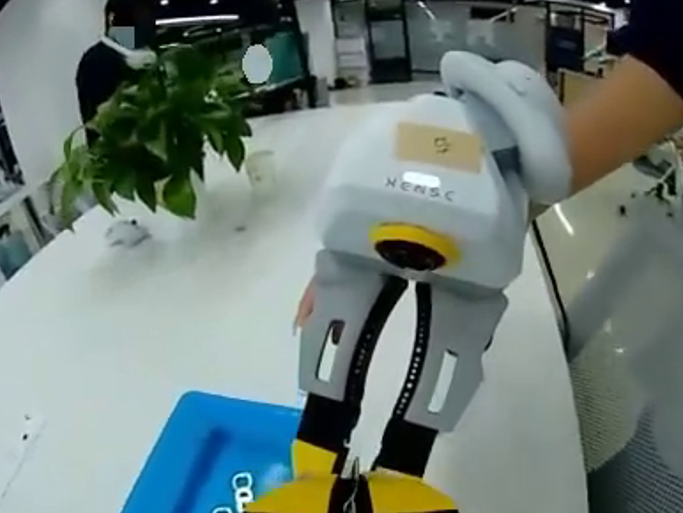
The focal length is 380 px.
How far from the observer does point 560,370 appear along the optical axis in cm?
30.9

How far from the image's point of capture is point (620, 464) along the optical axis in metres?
0.225

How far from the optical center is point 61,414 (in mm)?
331

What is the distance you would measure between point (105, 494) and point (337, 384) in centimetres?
29.0

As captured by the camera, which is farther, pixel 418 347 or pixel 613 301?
pixel 613 301

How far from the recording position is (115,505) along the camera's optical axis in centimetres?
23.7

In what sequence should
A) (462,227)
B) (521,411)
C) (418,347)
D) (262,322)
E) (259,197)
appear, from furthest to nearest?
(259,197)
(262,322)
(521,411)
(418,347)
(462,227)

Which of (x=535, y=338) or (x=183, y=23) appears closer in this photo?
(x=535, y=338)

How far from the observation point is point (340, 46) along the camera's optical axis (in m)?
5.930

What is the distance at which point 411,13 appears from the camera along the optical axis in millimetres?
5299

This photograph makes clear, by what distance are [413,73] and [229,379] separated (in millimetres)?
6607

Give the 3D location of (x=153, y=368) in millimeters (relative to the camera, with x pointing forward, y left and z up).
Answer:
(386, 223, -126)

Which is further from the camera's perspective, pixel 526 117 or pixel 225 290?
pixel 225 290

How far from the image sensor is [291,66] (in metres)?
1.640

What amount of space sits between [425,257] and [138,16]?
172.4 centimetres

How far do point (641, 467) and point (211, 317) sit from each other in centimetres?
50.1

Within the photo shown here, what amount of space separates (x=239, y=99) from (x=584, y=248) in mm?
2050

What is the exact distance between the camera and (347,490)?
10.5 centimetres

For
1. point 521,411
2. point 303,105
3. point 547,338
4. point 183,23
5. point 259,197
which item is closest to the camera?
point 521,411

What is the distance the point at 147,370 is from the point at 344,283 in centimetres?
34.3

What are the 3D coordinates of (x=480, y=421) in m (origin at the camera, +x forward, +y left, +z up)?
(0.280, -0.119, -0.138)

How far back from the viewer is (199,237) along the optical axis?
0.661 m

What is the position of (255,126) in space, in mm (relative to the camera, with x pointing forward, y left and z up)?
(1548, 372, 578)
